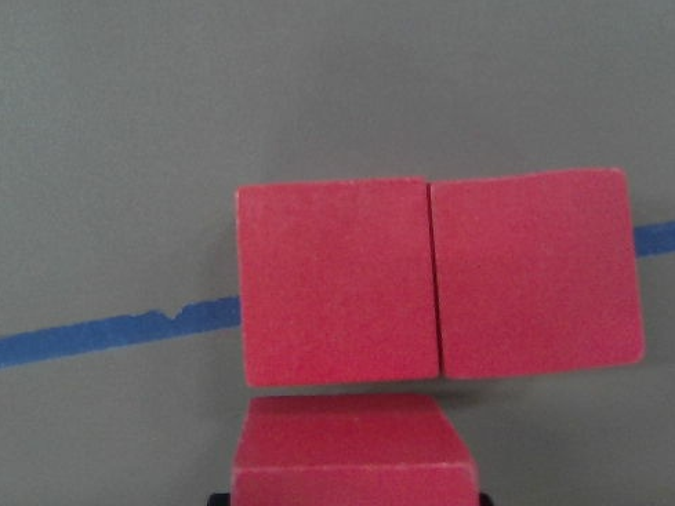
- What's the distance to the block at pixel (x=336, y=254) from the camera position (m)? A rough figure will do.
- 0.16 m.
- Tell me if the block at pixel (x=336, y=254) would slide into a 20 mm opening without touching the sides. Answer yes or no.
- No.
